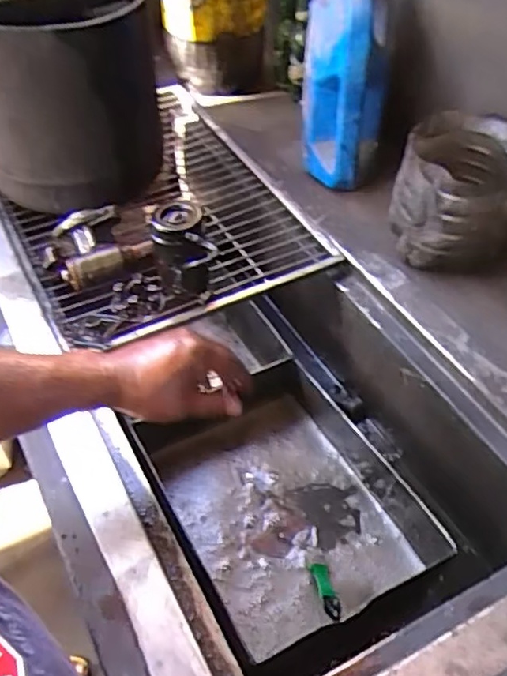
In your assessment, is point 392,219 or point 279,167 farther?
point 279,167

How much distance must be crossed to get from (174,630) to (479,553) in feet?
1.520

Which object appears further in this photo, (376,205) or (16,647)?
(376,205)

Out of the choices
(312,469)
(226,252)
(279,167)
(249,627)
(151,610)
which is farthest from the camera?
(279,167)

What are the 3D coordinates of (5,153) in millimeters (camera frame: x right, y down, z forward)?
(-365, -270, 919)

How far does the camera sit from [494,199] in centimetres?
80.3

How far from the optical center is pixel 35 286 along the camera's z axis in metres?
0.872

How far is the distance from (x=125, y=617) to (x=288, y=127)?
2.927 feet

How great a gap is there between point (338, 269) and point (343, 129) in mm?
202

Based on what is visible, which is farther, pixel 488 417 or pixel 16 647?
pixel 488 417

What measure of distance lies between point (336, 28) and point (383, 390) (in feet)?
1.707

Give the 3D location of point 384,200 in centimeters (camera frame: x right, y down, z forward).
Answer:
(19.9, -20.7, 96.9)

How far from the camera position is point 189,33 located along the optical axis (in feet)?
3.752

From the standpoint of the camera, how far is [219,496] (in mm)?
820

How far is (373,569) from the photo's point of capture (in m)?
0.756

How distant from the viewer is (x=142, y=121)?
0.928m

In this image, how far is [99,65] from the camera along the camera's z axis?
87.2cm

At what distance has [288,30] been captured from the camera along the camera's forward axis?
44.39 inches

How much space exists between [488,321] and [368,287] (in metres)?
0.168

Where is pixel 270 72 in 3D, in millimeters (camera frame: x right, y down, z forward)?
(31, -499, 1208)

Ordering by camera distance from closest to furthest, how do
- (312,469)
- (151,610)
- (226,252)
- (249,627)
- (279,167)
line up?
(151,610) → (249,627) → (312,469) → (226,252) → (279,167)

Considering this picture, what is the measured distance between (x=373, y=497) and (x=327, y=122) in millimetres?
559

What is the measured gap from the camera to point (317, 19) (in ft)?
3.062
